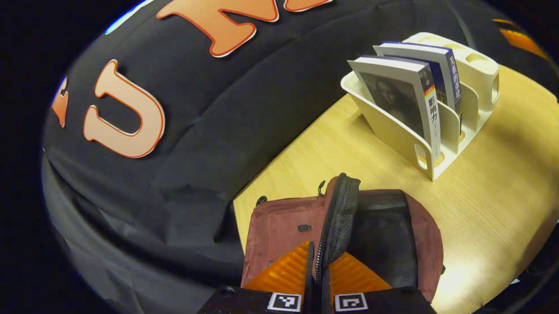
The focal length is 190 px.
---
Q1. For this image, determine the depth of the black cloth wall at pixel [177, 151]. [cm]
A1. 49.5 centimeters

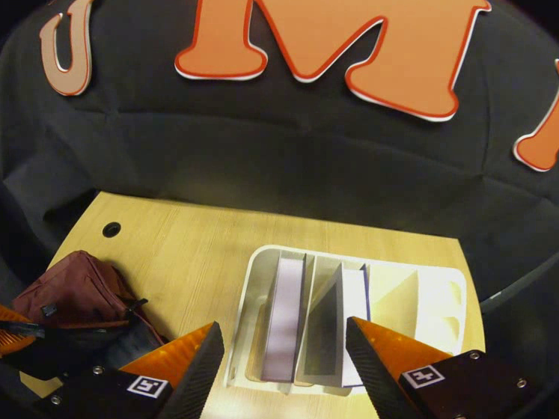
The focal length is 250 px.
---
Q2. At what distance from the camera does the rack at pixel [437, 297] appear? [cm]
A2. 28.2 centimeters

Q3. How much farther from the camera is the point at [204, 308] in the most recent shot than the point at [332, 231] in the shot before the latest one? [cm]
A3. 29.2 centimeters

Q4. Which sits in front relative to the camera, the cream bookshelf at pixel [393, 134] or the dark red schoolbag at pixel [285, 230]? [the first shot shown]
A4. the cream bookshelf

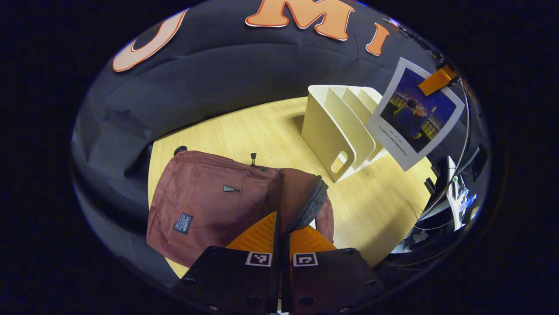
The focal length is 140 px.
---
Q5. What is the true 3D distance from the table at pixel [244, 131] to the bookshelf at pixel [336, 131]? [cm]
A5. 31.0 centimeters

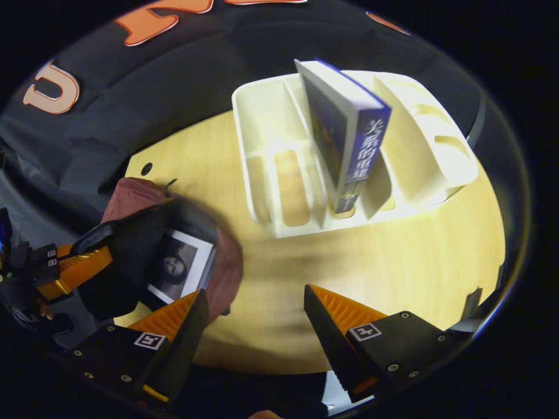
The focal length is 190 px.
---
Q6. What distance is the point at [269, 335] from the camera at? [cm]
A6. 26.3 centimeters

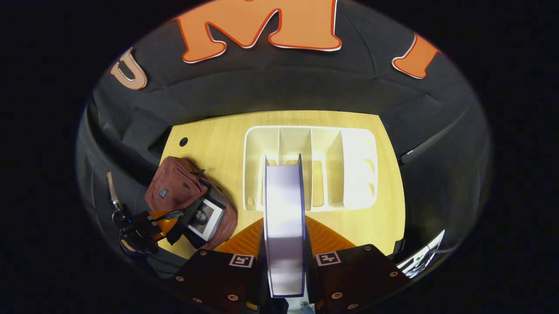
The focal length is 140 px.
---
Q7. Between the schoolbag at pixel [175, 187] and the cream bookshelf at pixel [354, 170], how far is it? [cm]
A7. 56.0 centimeters

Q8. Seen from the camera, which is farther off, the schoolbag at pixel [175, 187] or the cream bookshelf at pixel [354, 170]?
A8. the schoolbag

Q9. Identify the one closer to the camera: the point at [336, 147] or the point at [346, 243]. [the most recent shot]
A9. the point at [346, 243]

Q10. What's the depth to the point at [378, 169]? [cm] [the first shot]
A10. 38.5 centimeters

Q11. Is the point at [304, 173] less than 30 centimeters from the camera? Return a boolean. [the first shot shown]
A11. false

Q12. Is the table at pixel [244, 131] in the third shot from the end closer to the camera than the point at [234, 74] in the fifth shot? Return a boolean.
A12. false

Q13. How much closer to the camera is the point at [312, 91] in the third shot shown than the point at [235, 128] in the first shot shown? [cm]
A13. 17.9 centimeters

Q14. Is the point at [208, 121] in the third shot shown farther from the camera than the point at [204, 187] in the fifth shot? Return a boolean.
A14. true

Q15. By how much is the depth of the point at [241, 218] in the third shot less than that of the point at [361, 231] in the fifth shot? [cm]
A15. 13.3 centimeters

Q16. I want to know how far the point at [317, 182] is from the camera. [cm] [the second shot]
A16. 43.1 centimeters

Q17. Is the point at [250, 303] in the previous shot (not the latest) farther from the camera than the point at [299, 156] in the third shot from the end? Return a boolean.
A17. false

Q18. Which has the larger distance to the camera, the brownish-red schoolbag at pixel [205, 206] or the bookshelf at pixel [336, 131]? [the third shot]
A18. the bookshelf

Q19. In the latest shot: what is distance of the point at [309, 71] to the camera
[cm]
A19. 29.2 centimeters

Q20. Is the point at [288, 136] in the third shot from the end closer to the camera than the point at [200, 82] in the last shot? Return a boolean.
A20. false

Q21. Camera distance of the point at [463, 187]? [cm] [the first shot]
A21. 21.8 centimeters

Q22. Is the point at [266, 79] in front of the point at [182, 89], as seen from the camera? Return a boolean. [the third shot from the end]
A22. false

